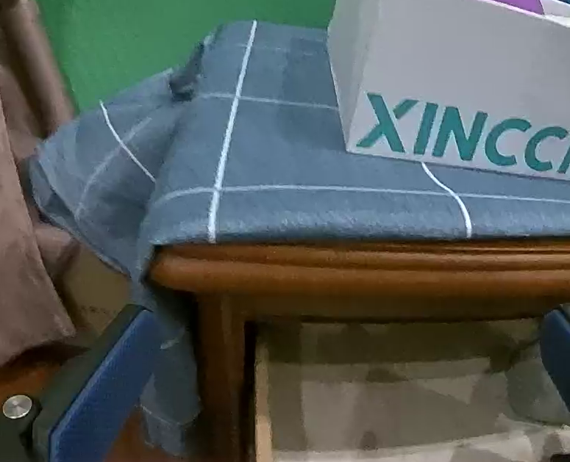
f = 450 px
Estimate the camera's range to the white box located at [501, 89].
24.5 centimetres.
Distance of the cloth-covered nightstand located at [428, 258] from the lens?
21.8 centimetres.
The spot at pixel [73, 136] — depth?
51.0 centimetres.
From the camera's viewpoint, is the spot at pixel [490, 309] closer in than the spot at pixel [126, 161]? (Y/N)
Y.
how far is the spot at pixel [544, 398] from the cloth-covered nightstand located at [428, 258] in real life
26.2 centimetres.
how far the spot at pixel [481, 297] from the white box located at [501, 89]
12.8 centimetres.
